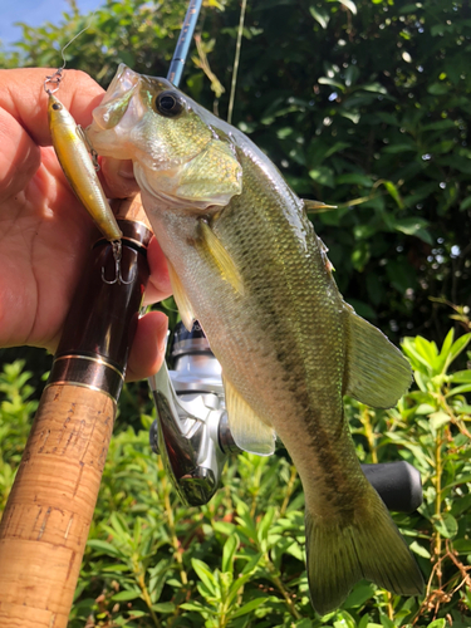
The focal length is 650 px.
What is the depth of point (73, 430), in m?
0.184
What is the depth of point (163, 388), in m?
0.219
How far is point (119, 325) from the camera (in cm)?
20.1
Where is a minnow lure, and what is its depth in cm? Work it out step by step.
Location: (81, 167)
Opposite edges: (48, 91), (112, 241)
Size in the image = √((112 − 48)² + (241 − 91)²) = 163 px
Real size ≈ 4.8 cm
Distance from the camera = focal length × real size ÷ size in the image = 650 × 4.8 ÷ 163 = 19.1 cm
